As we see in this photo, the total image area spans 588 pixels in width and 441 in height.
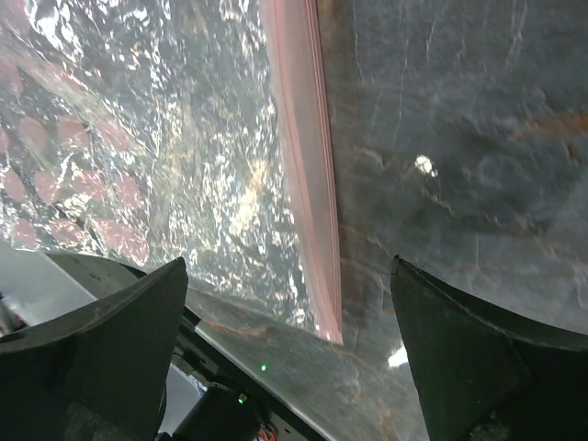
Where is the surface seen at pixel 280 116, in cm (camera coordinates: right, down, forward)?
(-0.5, -4.5, 15.5)

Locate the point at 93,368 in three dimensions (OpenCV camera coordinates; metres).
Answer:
(-0.044, 0.033, 0.079)

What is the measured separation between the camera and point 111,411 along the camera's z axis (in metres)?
0.087

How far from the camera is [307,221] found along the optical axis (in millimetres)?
174

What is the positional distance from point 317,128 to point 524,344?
0.356 ft

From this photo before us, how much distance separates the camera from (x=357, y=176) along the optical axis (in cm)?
15.6

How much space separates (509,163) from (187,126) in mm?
152

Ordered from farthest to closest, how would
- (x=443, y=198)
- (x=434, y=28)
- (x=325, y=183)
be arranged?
(x=325, y=183)
(x=443, y=198)
(x=434, y=28)

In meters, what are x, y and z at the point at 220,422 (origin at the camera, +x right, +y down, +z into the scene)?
(-0.061, 0.171, 0.304)

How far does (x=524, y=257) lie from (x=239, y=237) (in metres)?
0.149

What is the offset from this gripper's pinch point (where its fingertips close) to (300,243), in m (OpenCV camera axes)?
(0.007, -0.009, 0.045)

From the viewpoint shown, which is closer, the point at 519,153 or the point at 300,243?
the point at 519,153

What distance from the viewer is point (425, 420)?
113mm

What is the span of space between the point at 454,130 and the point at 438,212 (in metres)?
0.035

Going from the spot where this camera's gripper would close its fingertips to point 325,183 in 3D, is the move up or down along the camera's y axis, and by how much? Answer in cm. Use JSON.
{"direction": "up", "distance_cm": 3.8}

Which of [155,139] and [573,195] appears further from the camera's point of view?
[155,139]

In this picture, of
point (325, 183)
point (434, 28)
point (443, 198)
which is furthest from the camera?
point (325, 183)

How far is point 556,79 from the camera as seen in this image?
0.104 meters

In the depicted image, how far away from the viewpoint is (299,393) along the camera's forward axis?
0.295 metres

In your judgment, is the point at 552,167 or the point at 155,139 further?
the point at 155,139

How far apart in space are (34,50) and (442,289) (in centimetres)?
27.2

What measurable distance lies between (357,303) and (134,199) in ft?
0.574

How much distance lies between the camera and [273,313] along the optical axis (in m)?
0.249

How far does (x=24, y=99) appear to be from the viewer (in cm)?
26.1

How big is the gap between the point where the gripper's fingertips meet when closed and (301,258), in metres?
0.052

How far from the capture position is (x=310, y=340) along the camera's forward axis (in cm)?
24.3

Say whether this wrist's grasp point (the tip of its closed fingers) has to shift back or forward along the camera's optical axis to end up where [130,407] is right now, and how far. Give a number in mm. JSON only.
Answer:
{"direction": "back", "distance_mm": 52}
